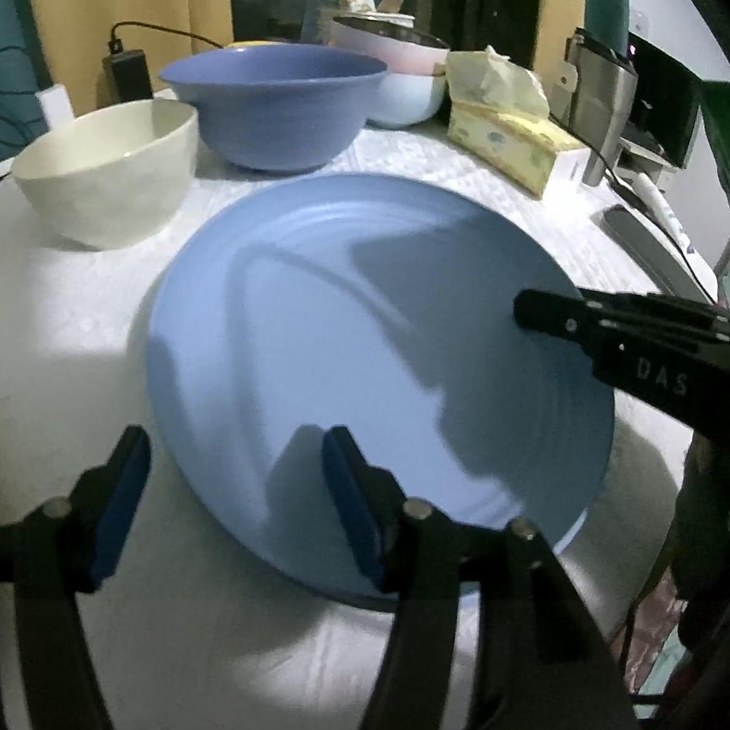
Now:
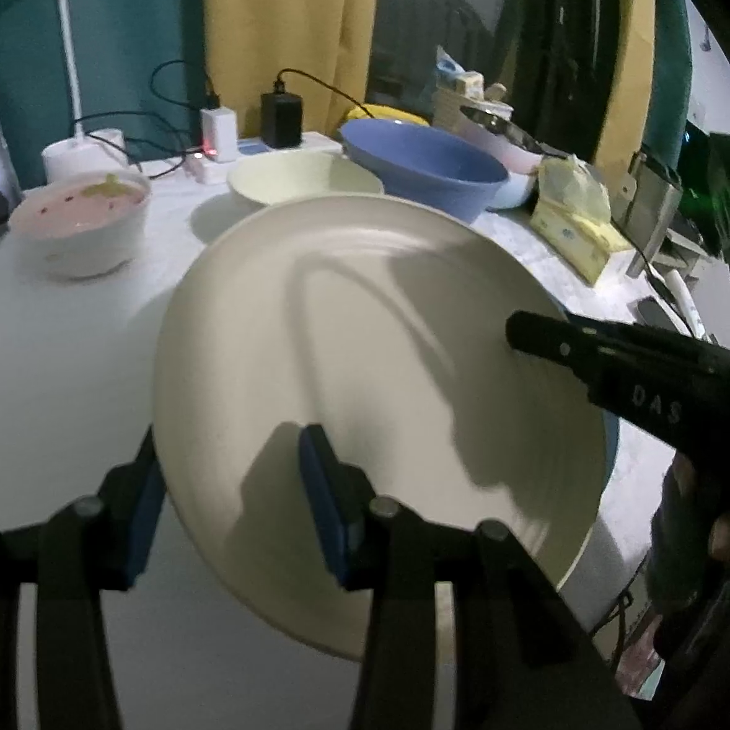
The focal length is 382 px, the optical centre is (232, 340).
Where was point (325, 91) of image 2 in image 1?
[180, 40]
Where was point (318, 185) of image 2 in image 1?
[141, 138]
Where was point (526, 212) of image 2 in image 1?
[441, 124]
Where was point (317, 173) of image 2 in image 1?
[139, 124]
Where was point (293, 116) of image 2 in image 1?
[139, 74]
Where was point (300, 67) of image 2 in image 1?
[137, 18]
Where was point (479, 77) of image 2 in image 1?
out of view
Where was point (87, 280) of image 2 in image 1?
out of view
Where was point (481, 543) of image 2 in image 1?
on the gripper
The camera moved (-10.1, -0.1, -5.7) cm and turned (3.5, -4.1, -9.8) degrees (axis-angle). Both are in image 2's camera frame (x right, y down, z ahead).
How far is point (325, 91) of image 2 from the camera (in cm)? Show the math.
In image 1: (180, 40)
Lens distortion: too large to triangulate
Estimated depth ≈ 42.2 cm
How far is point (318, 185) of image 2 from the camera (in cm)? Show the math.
In image 1: (141, 138)
Lens distortion: too large to triangulate
Estimated depth ≈ 31.7 cm
